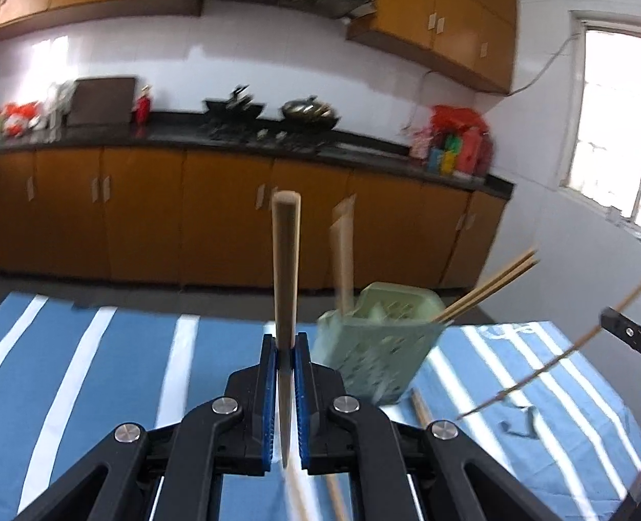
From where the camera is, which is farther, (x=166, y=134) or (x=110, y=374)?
(x=166, y=134)

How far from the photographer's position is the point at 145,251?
51.50 inches

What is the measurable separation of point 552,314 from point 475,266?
655 millimetres

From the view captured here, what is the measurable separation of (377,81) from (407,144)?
1.582 ft

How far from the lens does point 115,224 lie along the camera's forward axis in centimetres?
119.7

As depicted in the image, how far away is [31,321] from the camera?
308 millimetres

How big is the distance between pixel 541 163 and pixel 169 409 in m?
2.112

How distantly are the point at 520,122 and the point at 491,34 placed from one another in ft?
2.009

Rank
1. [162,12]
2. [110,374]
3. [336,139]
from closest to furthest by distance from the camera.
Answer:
[110,374] < [162,12] < [336,139]

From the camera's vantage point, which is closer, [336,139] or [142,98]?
[142,98]

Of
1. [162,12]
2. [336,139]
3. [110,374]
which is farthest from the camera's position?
[336,139]

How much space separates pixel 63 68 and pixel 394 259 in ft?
7.552

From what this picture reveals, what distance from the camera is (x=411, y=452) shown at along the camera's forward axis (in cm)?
6.6

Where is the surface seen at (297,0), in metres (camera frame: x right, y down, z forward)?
(-0.073, -1.389, 1.269)

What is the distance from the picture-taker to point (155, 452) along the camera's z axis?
58mm

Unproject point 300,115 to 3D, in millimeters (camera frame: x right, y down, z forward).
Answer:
(-85, -708, 1434)

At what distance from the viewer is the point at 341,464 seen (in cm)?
6.4

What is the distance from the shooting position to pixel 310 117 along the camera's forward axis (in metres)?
1.432

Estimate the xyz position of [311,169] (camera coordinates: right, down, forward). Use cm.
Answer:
(-3.4, -40.4, 136.8)

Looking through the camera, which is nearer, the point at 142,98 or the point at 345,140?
the point at 142,98

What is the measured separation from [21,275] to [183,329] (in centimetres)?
161.0

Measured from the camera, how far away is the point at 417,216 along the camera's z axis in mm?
1649

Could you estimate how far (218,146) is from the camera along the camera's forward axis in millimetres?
1200
